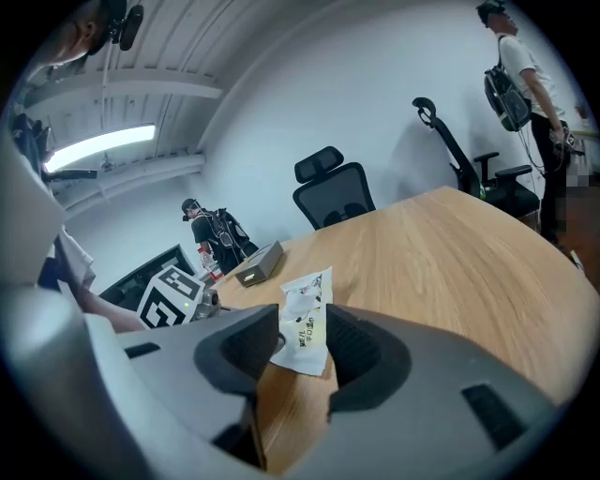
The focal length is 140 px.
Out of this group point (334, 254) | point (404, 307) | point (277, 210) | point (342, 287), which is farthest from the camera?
point (277, 210)

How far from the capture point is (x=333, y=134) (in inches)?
43.79

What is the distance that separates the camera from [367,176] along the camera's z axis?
45.94 inches

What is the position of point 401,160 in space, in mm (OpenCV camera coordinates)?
(861, -662, 967)

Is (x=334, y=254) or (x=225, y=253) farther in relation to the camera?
(x=225, y=253)

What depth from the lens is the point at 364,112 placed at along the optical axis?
0.91m

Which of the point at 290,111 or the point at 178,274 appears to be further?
the point at 290,111

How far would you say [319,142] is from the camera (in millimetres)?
1196

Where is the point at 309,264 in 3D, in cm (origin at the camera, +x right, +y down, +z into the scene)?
(2.8, 8.1, 42.5)

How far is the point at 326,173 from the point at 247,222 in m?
1.56

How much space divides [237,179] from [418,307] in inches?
86.06

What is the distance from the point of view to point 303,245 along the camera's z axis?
25.14 inches

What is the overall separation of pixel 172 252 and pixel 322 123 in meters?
2.84

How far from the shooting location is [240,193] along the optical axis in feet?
6.30

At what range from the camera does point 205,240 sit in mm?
1112

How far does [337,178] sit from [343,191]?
104 millimetres

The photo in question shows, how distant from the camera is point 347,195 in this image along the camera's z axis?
36.19 inches

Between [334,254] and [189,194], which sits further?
[189,194]

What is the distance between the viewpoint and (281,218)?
5.872ft

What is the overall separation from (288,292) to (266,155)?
1656 mm

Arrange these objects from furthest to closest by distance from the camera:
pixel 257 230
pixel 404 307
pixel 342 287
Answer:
pixel 257 230, pixel 342 287, pixel 404 307

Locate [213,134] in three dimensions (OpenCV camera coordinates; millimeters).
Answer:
(-1313, -1564, 1646)

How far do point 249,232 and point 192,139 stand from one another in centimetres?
189.7
